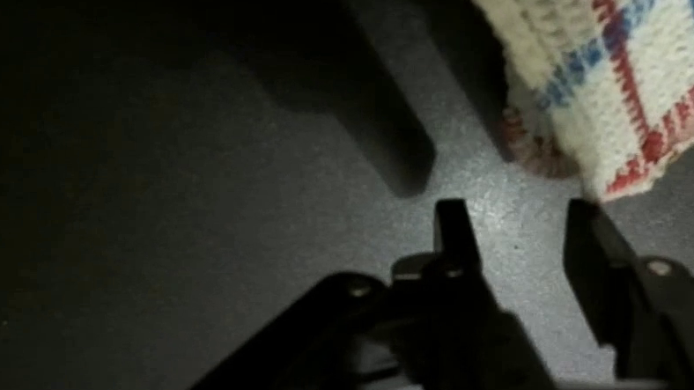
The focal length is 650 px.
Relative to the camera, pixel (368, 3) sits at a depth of 138 mm.
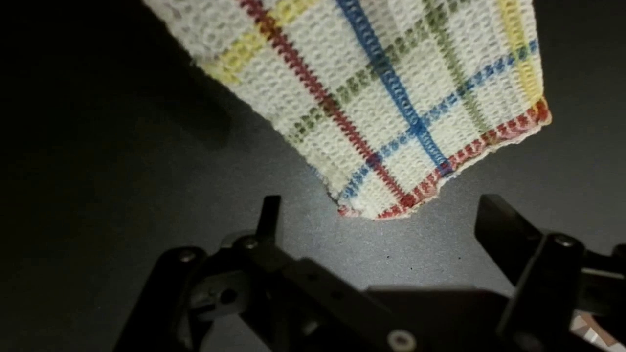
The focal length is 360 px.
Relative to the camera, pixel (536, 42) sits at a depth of 170 mm.
